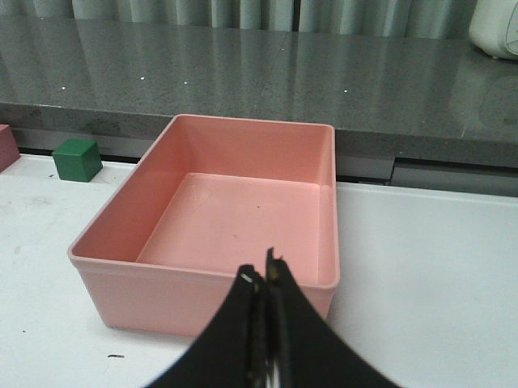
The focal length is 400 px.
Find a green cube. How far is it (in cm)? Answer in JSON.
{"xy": [76, 158], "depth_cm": 60.4}
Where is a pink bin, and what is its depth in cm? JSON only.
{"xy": [223, 189], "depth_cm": 60.8}
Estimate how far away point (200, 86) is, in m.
0.74
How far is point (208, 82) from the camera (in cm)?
75.4
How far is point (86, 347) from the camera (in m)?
0.39
